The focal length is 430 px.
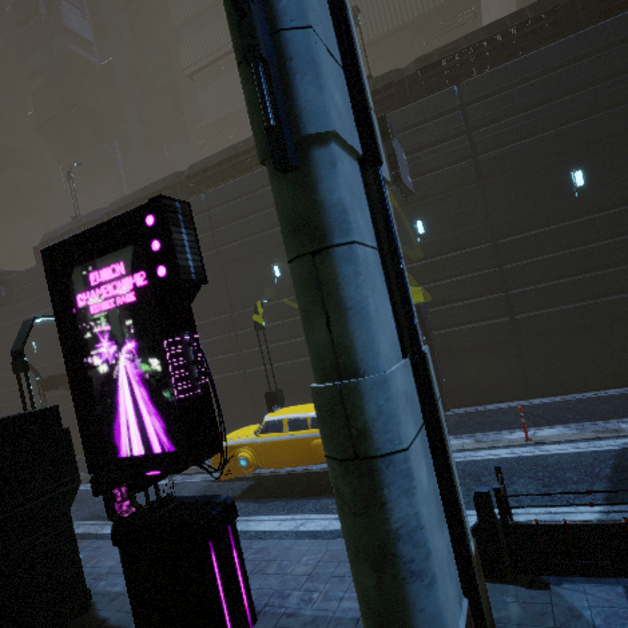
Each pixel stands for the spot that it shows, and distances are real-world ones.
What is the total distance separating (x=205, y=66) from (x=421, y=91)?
29.1 metres

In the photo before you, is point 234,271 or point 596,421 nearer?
point 596,421

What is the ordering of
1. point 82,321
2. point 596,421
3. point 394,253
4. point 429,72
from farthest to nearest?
point 429,72 > point 596,421 > point 82,321 > point 394,253

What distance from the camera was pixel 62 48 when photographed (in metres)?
40.6

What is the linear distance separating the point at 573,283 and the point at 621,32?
8059mm

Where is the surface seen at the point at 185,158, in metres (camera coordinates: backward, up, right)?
(-43.68, 15.59, -12.98)

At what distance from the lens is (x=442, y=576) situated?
359 centimetres

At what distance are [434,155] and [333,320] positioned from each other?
1491 centimetres

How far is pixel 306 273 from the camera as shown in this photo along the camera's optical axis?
12.1ft

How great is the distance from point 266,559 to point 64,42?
163 feet

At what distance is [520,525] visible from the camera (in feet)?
20.0

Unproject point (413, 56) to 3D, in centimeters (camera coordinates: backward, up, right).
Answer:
(-3126, 1837, 715)

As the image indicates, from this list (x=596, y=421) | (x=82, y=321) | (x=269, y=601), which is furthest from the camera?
(x=596, y=421)

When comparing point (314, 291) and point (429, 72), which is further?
point (429, 72)

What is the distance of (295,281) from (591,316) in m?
14.5

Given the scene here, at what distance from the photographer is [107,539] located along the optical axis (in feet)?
36.5

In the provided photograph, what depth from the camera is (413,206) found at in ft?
56.1

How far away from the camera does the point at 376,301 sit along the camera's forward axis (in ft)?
12.4

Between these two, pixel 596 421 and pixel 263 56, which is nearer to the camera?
pixel 263 56

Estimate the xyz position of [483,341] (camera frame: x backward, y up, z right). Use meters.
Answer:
(-16.06, -1.06, 6.37)

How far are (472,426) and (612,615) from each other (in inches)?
351

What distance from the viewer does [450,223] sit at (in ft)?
54.3

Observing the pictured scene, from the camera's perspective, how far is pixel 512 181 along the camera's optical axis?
15.6 meters
